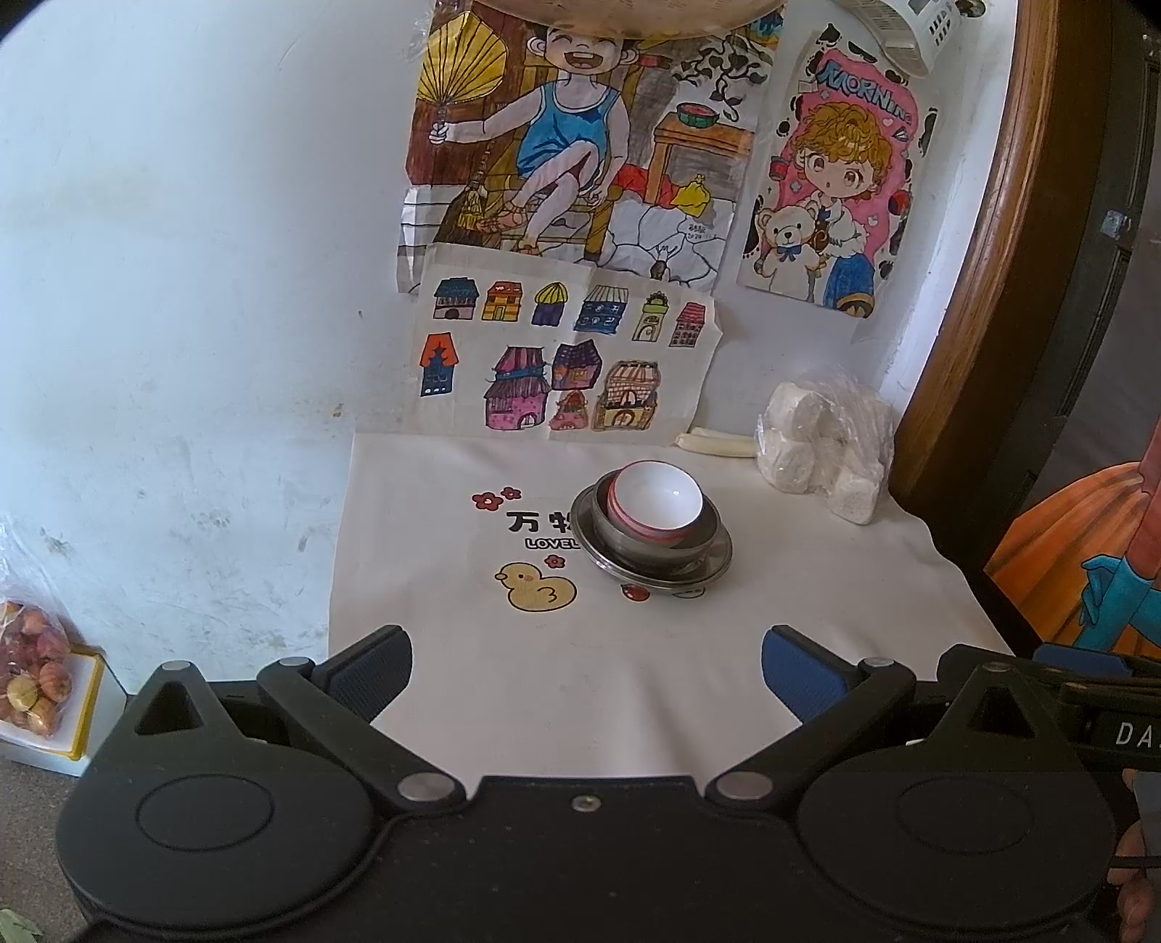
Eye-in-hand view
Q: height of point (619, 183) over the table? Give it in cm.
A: 32.6 cm
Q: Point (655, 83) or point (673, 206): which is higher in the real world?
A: point (655, 83)
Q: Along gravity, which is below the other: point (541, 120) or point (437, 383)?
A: point (437, 383)
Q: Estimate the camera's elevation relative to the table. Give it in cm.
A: 34.9 cm
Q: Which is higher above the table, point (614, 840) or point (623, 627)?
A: point (614, 840)
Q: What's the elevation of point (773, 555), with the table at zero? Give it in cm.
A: 0.0 cm
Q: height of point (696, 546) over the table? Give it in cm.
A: 5.4 cm
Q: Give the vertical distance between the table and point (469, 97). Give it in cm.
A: 39.7 cm
